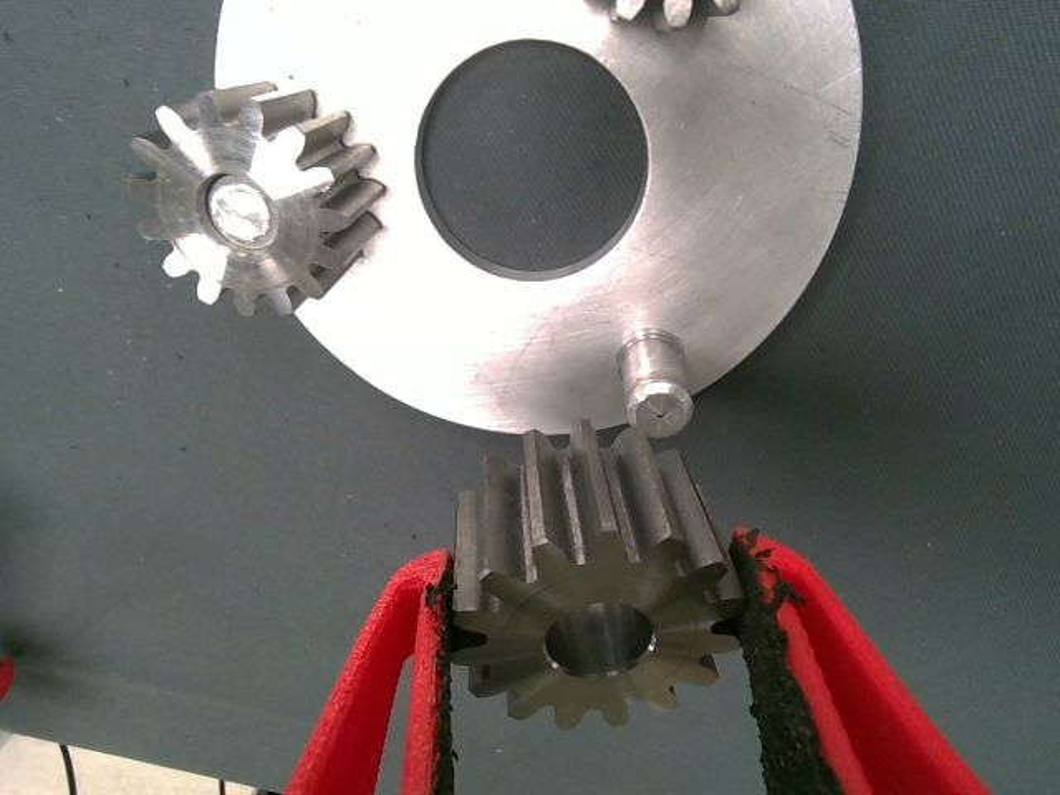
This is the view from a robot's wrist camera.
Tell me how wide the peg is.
0.014 metres

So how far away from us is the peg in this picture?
0.139 metres

